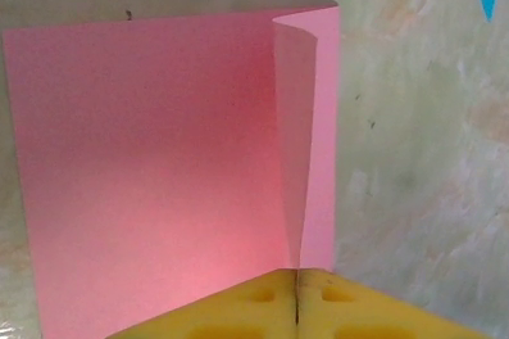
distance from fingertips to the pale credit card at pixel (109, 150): Pale credit card not found.
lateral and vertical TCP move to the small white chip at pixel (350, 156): Small white chip not visible.
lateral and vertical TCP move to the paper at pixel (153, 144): 34 millimeters left / 7 millimeters up.
